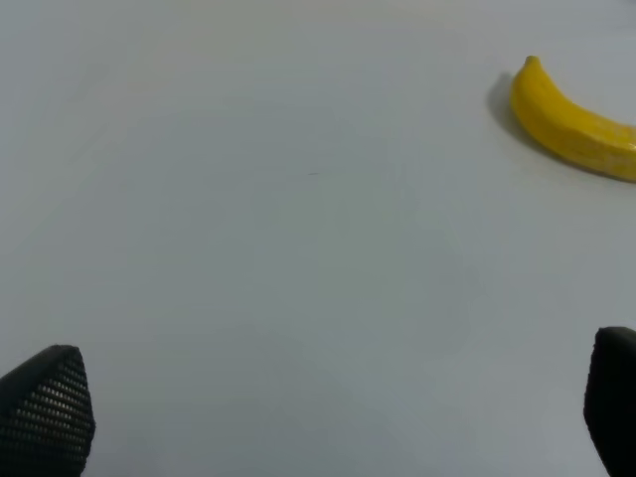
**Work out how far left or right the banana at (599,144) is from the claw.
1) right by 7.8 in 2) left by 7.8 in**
1

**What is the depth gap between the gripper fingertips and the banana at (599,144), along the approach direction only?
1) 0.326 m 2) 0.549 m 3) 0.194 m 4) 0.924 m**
1

